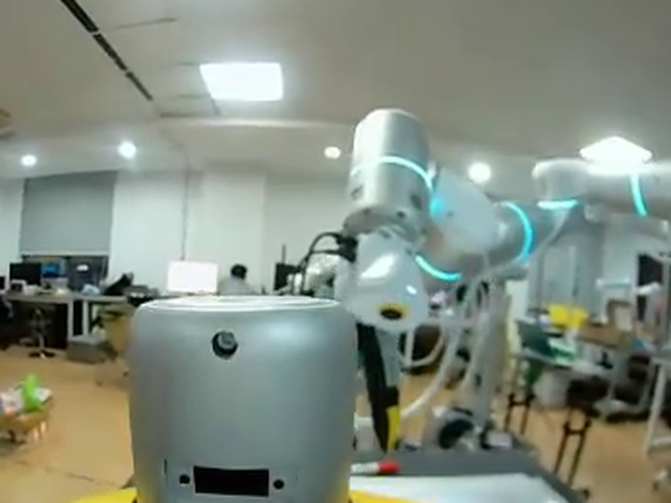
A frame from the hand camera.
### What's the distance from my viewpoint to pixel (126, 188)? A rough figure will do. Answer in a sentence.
Pixel (126, 188) sits 4.8m from the camera.

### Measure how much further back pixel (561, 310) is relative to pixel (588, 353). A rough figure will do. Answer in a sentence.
The additional distance from the camera to pixel (561, 310), beyond pixel (588, 353), is 0.9m.

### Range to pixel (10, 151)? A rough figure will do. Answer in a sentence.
The camera sees pixel (10, 151) at a depth of 3.6m.

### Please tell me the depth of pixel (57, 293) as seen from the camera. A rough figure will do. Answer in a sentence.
Judging by eye, pixel (57, 293) is 4.1m from the camera.

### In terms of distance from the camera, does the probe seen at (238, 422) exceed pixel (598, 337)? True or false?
false

